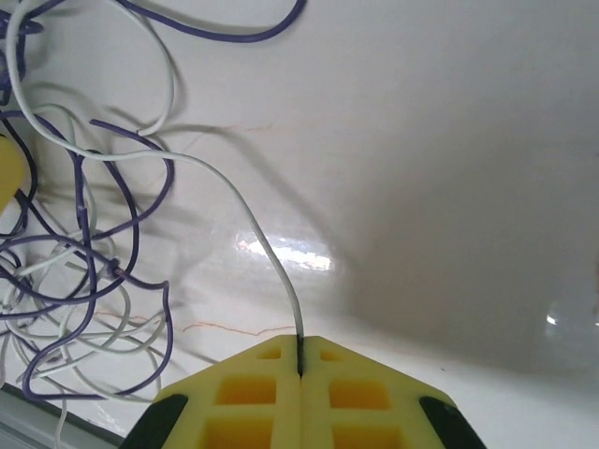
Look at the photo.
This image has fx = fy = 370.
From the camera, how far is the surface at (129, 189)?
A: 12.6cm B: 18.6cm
A

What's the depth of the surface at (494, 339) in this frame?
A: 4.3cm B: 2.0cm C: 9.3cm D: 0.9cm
C

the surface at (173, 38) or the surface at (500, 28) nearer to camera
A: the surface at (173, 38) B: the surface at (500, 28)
B

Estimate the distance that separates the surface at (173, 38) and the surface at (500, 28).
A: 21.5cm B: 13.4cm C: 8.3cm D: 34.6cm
C

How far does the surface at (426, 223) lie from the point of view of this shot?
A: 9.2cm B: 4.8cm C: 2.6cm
A

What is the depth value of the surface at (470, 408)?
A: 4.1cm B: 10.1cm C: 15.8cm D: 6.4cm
B

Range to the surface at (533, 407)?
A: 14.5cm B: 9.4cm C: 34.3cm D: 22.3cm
B

